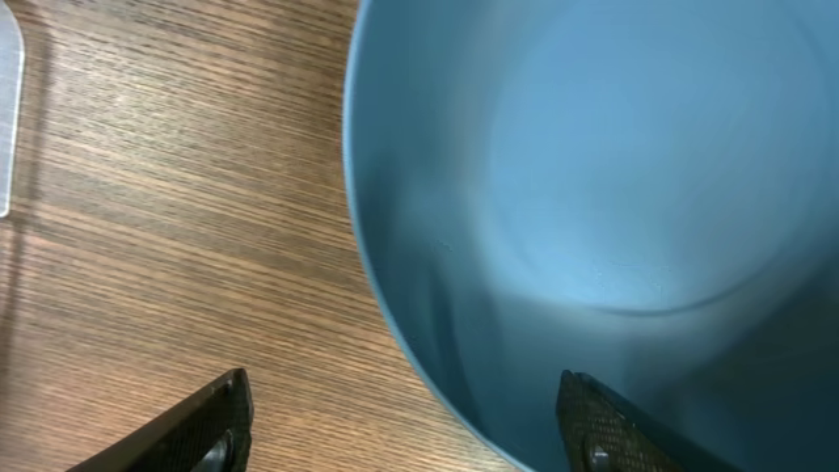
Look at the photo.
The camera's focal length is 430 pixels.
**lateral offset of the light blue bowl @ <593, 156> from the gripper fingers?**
Right 2.4 in.

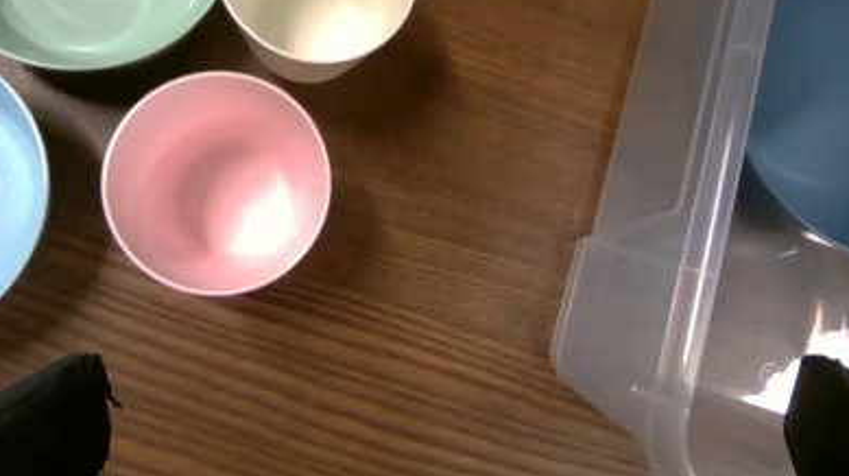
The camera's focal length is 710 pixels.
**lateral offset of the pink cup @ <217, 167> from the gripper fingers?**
Left 4.1 in.

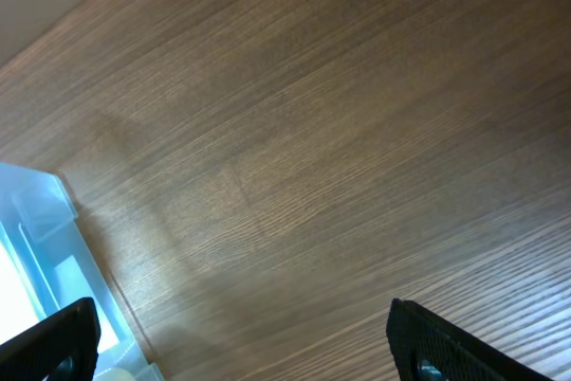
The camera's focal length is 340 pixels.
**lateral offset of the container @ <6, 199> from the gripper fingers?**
Left 9.5 in.

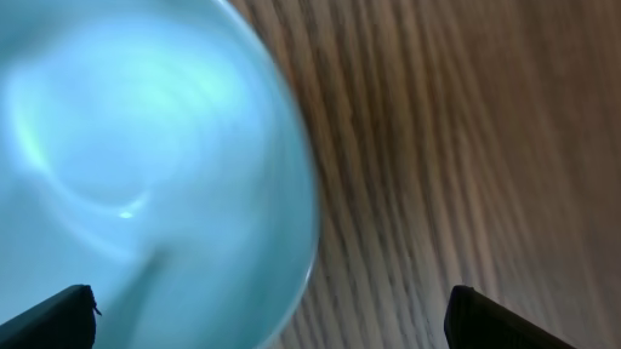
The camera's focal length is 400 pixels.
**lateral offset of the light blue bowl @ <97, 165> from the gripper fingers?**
Left 2.4 in.

